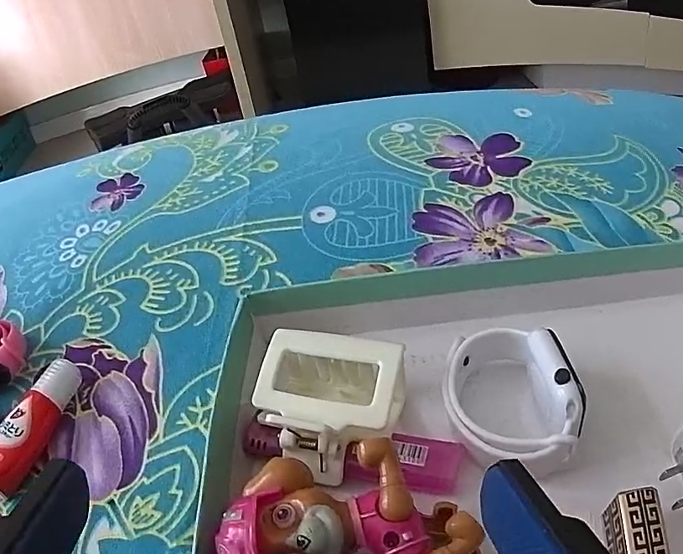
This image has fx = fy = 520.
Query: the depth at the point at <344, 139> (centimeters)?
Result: about 34.4cm
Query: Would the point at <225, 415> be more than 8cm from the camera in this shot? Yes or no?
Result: yes
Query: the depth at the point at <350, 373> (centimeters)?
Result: about 17.9cm
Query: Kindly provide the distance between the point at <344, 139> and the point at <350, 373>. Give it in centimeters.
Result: about 20.9cm
